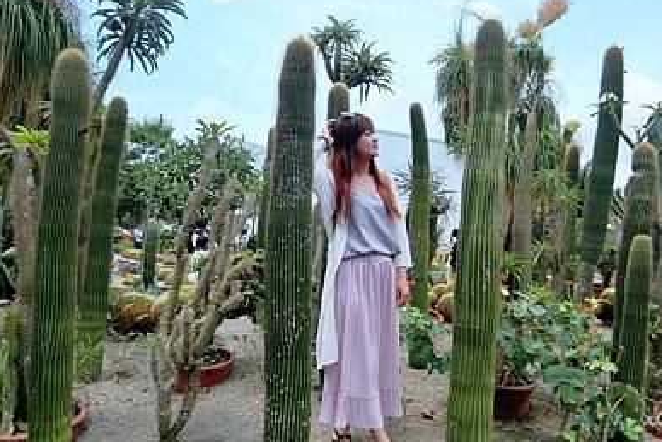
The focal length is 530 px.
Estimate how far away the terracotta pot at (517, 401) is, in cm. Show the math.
Opposite edges: (493, 400), (531, 400)
True size ≈ 23.2 cm
Apparent size = 531 − 493 = 38 px
Depth = focal length × true size ÷ apparent size = 530 × 23.2 ÷ 38 = 323.6 cm
